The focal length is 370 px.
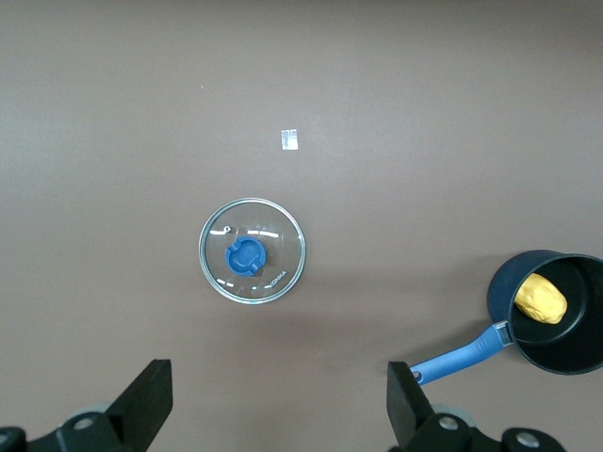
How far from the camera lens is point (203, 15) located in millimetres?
558

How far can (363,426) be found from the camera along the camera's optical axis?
2.004 ft

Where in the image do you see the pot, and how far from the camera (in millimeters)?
(566, 341), 564 millimeters

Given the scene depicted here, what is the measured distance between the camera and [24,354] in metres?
0.629

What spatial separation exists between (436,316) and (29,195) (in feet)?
2.290

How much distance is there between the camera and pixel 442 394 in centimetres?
59.8

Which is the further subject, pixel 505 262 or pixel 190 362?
pixel 190 362

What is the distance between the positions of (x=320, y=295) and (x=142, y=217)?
317 mm

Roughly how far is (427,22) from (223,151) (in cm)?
36.6

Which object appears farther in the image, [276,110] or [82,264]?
[82,264]

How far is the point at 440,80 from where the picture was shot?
0.551m

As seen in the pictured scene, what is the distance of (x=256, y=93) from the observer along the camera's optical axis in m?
0.566

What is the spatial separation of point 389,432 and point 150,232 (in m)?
0.520

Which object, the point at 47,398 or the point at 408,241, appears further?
the point at 47,398

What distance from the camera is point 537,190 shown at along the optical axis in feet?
1.835

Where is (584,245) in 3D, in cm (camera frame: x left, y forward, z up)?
(-43.6, 56.4, -2.4)

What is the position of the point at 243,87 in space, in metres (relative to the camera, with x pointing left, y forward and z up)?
(0.095, 0.566, 0.223)

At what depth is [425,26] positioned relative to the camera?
21.43 inches
